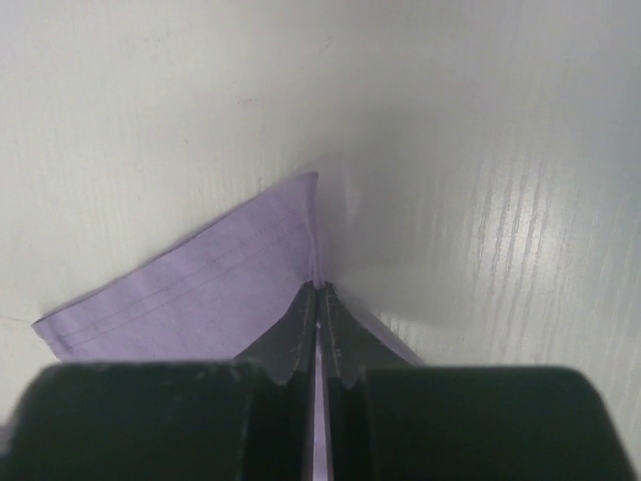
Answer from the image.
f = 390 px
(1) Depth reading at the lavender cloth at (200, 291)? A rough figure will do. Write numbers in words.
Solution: One hundred seventy-four millimetres
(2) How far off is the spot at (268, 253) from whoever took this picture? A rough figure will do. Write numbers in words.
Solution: One hundred sixty millimetres
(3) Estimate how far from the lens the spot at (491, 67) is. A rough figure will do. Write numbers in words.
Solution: One hundred twenty-three millimetres
